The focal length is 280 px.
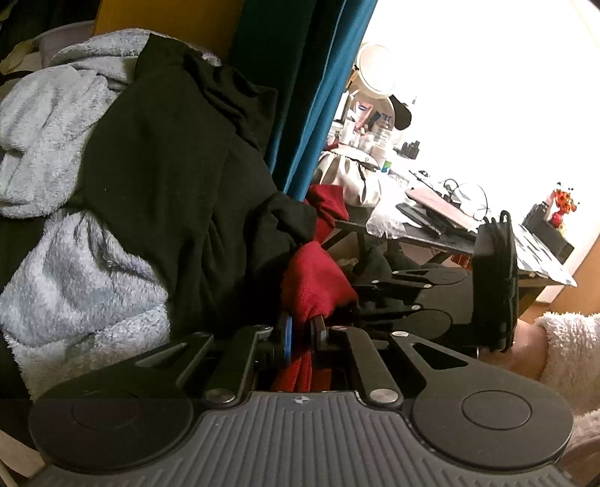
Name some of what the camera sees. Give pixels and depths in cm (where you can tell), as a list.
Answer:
- black garment (180, 180): 19.5 cm
- red cloth (315, 285)
- cluttered desk (450, 240): 74.1 cm
- grey fleece (56, 262)

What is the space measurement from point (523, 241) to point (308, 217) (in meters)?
1.47

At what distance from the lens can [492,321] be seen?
14.3 cm

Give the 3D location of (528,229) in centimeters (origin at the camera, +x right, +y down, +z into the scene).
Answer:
(161.8, -13.0, 151.3)

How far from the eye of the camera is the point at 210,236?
0.20 m

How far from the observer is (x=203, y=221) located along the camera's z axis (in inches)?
7.77

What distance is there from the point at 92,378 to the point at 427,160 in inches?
53.55

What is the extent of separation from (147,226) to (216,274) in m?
0.06

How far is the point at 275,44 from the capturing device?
0.29m

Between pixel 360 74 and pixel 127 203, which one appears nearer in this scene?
pixel 127 203

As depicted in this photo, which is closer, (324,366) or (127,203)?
(324,366)

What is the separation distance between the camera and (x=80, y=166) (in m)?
0.18

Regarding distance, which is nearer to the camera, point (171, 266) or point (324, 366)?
point (324, 366)

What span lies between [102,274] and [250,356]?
0.482 feet

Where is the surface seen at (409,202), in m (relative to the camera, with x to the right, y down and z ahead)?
(0.338, -0.141, 0.831)

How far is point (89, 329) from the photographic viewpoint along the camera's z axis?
0.14m

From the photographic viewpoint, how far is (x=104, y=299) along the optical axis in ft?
0.50

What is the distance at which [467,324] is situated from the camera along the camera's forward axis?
6.36 inches
